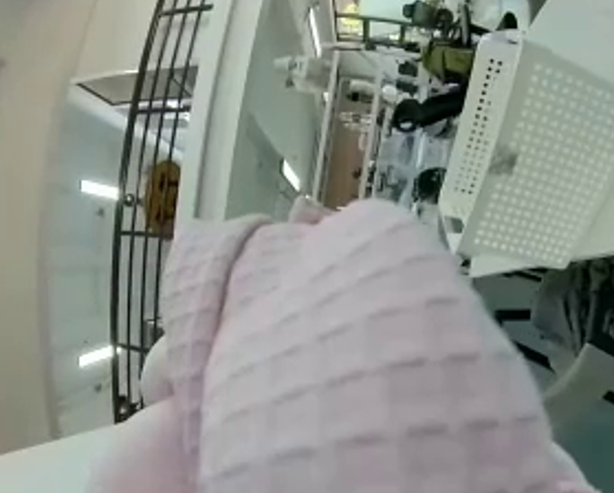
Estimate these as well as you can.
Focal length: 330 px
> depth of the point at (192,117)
Roughly 10.8 ft
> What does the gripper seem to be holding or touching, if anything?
It seems to be holding or touching a pale pink cloth with a waffle-like grid texture.
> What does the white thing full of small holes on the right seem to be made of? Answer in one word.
Plastic
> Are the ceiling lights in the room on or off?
Switched on
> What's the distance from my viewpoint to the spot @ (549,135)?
Roughly 1.4 ft
